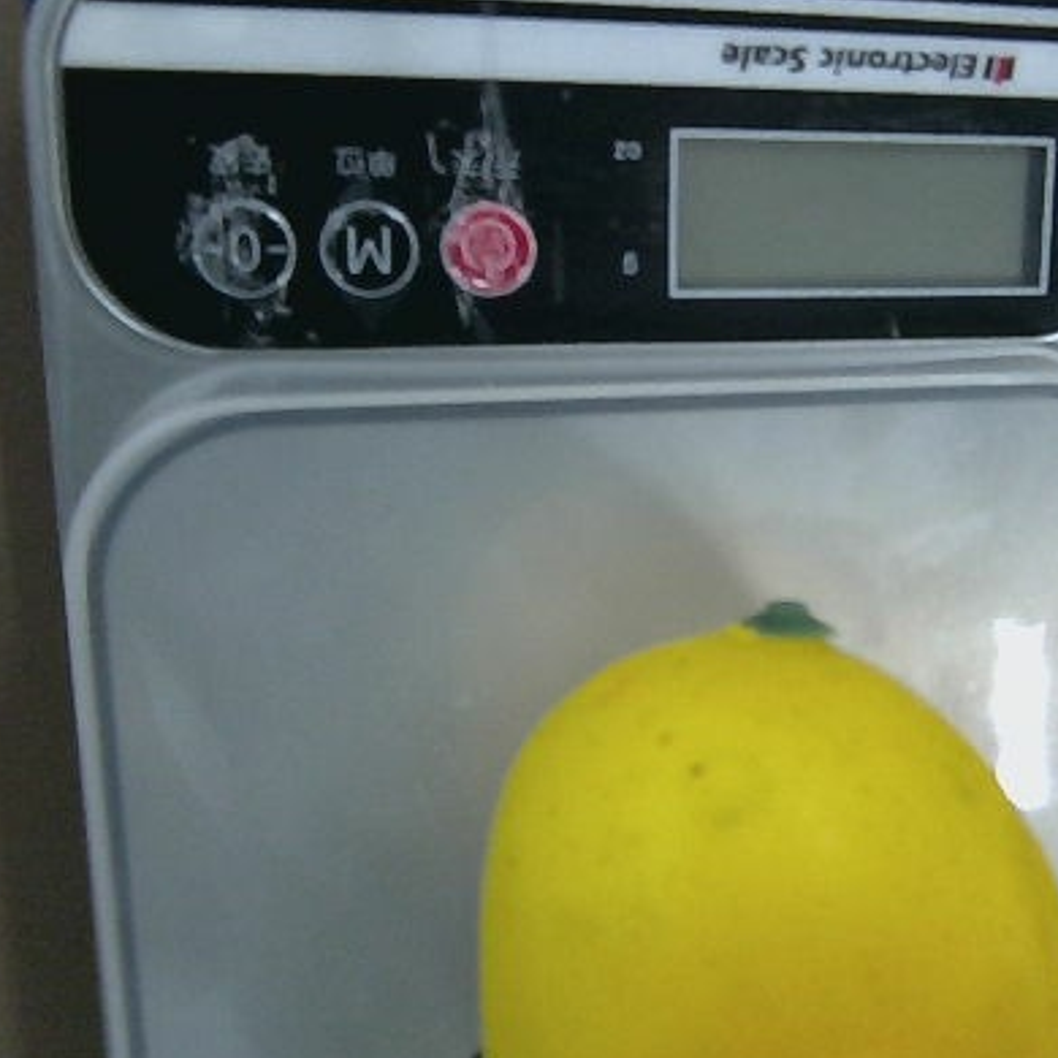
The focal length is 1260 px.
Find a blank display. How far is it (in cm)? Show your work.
Location: (858, 218)
Opposite edges: (671, 212), (1048, 212)
Size in the image = 1048 - 671 = 377 px
Real size ≈ 5.6 cm
Distance = focal length × real size / size in the image = 1260 × 5.6 / 377 = 18.7 cm
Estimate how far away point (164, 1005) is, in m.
0.159
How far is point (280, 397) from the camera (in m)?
0.150
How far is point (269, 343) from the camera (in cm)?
16.3
